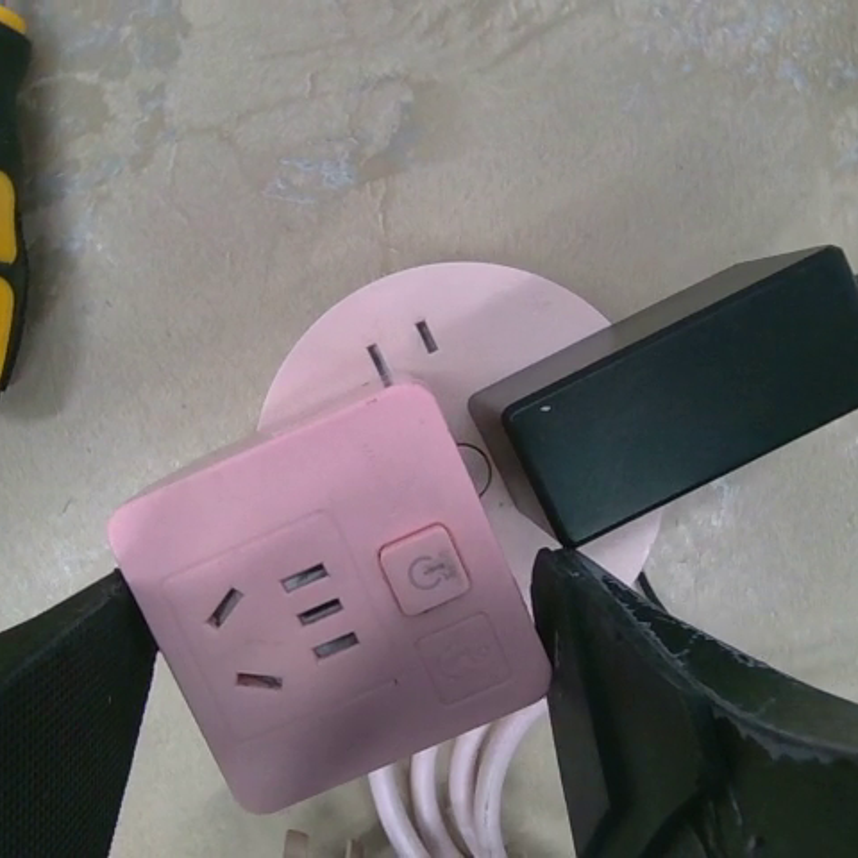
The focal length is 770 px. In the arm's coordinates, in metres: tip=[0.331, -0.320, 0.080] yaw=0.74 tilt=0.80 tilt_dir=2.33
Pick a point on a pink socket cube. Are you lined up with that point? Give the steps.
Pink socket cube: pixel (319, 572)
Spot straight below the gripper: (360, 561)
Error right in the picture ≈ -0.005 m
Error up in the picture ≈ 0.003 m
Picture right, in the arm's axes = (cos(yaw), sin(yaw)) = (cos(0.74), sin(0.74)) = (0.738, 0.674)
Picture up, in the arm's axes = (-sin(yaw), cos(yaw)) = (-0.674, 0.738)
Move = error right * picture right + error up * picture up = -0.005 * (0.738, 0.674) + 0.003 * (-0.674, 0.738) = (-0.006, -0.001) m
Target = tip + move = (0.331, -0.320) + (-0.006, -0.001) = (0.325, -0.321) m
Distance to move = sqrt((-0.006)^2 + (-0.001)^2) = 0.006 m
Lined up (within 0.02 m)? 0.006 < 0.02, so yes
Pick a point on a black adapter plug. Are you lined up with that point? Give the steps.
Black adapter plug: pixel (749, 358)
Spot straight below the gripper: (360, 561)
Error right in the picture ≈ 0.070 m
Error up in the picture ≈ 0.039 m
Picture right, in the arm's axes = (cos(yaw), sin(yaw)) = (cos(0.74), sin(0.74)) = (0.738, 0.674)
Picture up, in the arm's axes = (-sin(yaw), cos(yaw)) = (-0.674, 0.738)
Move = error right * picture right + error up * picture up = 0.070 * (0.738, 0.674) + 0.039 * (-0.674, 0.738) = (0.025, 0.076) m
Target = tip + move = (0.331, -0.320) + (0.025, 0.076) = (0.356, -0.244) m
Distance to move = sqrt(0.025^2 + 0.076^2) = 0.080 m
Lined up (within 0.02 m)? 0.080 >= 0.02, so no
